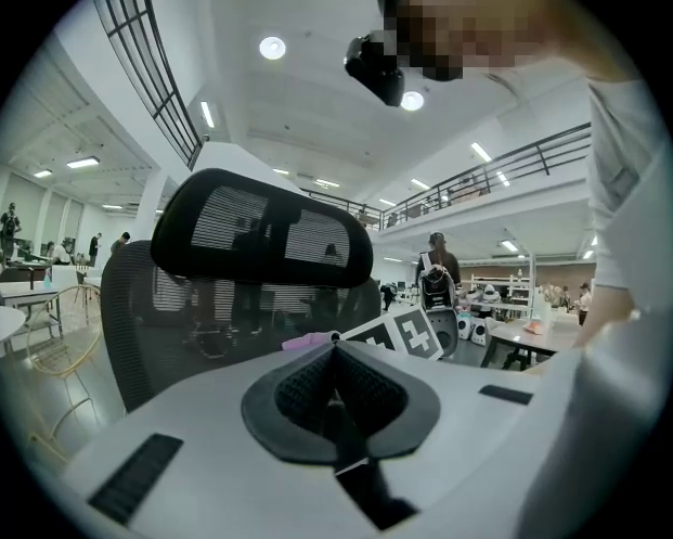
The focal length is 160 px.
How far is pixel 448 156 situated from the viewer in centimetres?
415.0

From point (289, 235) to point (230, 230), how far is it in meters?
0.093

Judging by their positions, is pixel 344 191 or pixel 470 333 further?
pixel 344 191

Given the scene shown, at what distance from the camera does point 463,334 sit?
2.222 metres

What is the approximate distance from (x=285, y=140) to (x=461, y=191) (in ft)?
19.539

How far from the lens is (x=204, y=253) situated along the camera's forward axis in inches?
6.86

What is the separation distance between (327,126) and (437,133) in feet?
11.104

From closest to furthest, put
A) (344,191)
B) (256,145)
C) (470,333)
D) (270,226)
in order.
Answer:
1. (270,226)
2. (470,333)
3. (256,145)
4. (344,191)

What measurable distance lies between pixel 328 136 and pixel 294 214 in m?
6.296

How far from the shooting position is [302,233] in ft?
0.888

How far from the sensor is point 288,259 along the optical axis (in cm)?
25.9

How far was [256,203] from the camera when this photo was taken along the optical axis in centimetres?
22.1

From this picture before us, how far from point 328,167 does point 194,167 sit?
5222 millimetres

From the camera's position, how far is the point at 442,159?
4367 mm

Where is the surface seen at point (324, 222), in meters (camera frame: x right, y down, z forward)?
(-0.021, -0.085, 0.288)

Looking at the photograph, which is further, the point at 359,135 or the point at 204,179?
the point at 359,135

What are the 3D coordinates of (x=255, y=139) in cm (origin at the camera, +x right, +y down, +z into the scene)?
(-308.2, -495.7, 479.6)

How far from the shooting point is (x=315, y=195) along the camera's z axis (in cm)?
509.3

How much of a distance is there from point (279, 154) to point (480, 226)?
7233 mm

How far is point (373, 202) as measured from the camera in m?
8.131

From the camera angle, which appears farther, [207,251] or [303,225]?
[303,225]

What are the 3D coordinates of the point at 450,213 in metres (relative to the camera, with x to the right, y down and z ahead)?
(2.495, -1.219, 3.055)

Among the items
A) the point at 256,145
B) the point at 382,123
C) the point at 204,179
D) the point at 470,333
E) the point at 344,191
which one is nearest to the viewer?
the point at 204,179
